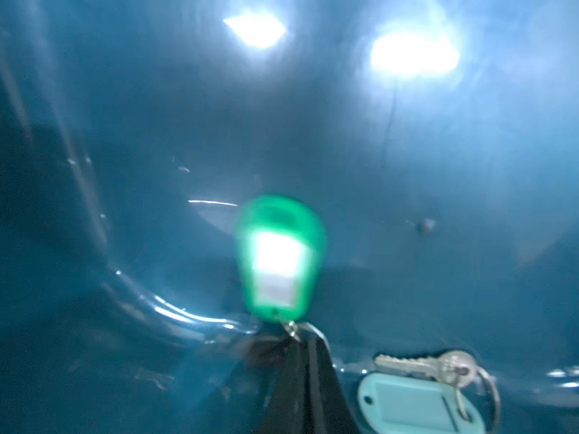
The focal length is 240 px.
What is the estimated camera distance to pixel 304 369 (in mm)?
77

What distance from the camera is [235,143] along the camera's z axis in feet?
0.24

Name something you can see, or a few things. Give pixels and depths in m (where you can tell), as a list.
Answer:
- box (414, 150): 0.068 m
- green-tagged key (281, 259)
- pale teal-tagged key (414, 402): 0.102 m

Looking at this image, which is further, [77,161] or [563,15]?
[77,161]

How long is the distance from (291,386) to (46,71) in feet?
0.33

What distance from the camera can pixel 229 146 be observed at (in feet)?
0.24

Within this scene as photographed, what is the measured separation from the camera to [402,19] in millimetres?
54

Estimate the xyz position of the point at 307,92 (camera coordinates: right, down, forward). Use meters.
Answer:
(0.005, -0.031, 0.065)

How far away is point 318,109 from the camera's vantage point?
0.218ft

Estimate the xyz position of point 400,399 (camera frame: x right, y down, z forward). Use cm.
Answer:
(4.8, 7.4, 10.3)

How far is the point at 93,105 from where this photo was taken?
2.84 inches

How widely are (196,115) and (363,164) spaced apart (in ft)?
0.16

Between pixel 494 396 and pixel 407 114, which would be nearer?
pixel 407 114

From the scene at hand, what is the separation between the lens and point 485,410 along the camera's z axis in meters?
0.10

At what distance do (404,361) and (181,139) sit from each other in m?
0.12

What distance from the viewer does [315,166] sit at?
7.4 cm

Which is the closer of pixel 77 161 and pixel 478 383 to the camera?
pixel 77 161
